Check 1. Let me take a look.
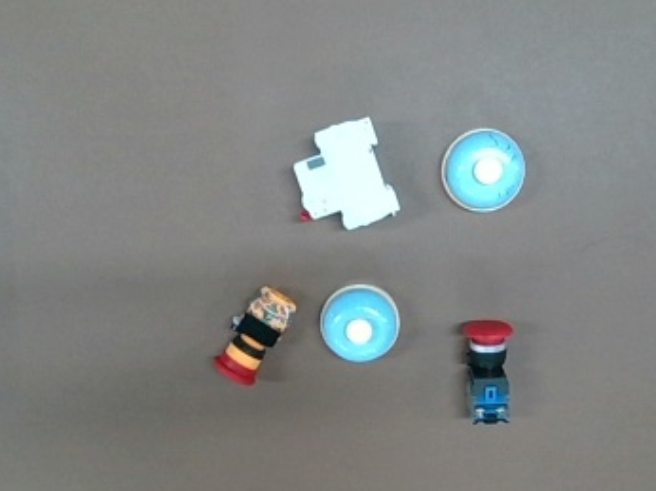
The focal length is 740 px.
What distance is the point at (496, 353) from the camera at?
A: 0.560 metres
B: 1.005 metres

A

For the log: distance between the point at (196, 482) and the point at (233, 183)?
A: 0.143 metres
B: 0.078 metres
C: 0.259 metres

C

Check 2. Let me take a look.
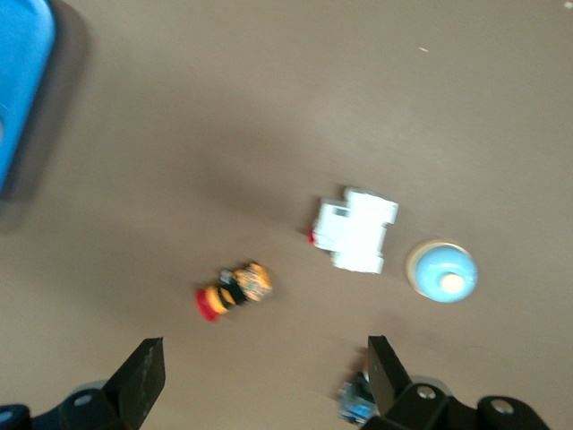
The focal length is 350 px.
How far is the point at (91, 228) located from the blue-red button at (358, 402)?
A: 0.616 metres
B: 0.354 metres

B

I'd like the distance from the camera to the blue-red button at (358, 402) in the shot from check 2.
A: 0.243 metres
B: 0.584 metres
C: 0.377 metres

C

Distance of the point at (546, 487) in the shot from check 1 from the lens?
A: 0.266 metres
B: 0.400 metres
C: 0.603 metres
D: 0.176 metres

C

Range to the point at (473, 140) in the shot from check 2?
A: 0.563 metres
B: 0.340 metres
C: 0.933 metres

B

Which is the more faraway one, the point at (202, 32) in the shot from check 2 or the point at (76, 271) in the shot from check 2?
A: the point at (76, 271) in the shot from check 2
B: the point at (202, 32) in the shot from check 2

A

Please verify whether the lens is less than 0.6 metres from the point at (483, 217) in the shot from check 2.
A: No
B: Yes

B

